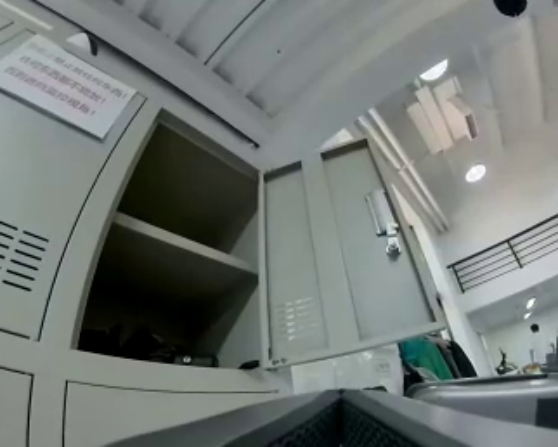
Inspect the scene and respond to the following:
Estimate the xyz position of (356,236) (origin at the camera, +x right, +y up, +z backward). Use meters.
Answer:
(0.124, -0.019, -0.411)

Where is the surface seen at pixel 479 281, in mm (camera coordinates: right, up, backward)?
(4168, -1133, -4352)

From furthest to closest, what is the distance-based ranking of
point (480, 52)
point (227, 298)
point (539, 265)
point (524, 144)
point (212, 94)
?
point (524, 144) → point (539, 265) → point (480, 52) → point (212, 94) → point (227, 298)

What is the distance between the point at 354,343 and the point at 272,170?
0.409m

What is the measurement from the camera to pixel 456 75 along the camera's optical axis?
350.6 centimetres

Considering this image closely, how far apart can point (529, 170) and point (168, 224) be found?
6.945 meters

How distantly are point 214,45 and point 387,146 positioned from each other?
3.587 metres

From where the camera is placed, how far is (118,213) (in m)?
0.381

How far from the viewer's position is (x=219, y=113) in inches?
56.40

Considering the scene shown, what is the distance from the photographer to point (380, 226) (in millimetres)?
399

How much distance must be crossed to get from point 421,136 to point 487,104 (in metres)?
1.440

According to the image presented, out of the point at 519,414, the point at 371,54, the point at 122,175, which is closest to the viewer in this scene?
the point at 519,414

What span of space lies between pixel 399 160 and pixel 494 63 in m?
2.440

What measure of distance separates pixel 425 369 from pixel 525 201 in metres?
5.351

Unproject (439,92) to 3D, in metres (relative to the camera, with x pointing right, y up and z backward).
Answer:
(2.536, 2.325, -3.719)

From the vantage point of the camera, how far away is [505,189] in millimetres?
4567

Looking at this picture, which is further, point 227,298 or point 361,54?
point 361,54

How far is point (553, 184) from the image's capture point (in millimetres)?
3737

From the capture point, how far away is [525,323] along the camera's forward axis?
3867mm

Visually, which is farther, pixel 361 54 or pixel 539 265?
pixel 539 265

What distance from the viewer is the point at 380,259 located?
1.207 feet

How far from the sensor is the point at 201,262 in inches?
18.45

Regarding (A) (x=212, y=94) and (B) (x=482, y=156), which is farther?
(B) (x=482, y=156)
